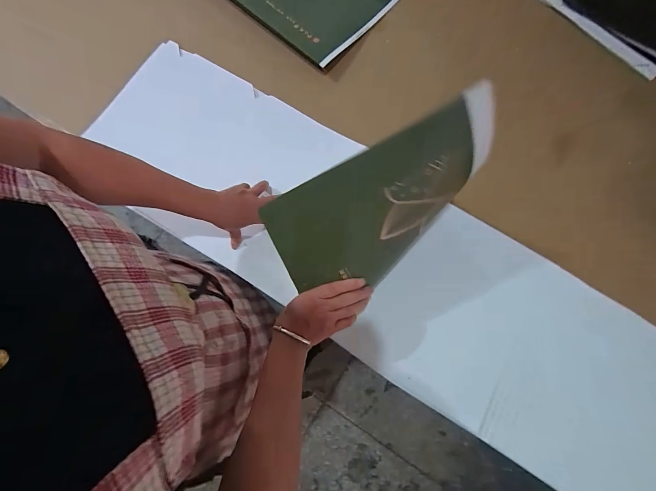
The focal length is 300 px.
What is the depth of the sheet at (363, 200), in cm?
44.4
